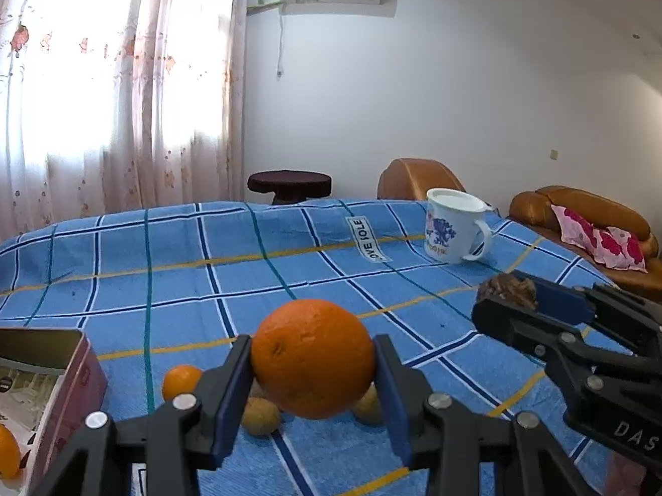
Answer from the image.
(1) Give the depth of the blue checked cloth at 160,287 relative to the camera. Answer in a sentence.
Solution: The z-distance from the camera to the blue checked cloth at 160,287 is 32.7 cm.
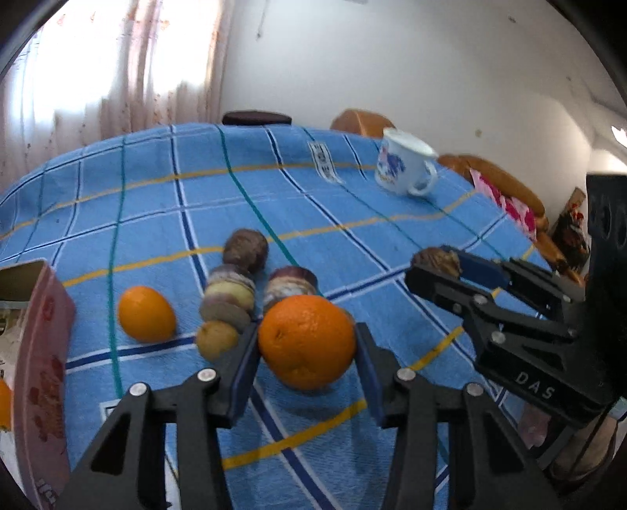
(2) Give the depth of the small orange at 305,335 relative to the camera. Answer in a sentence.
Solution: The z-distance from the camera to the small orange at 305,335 is 9.7 cm.
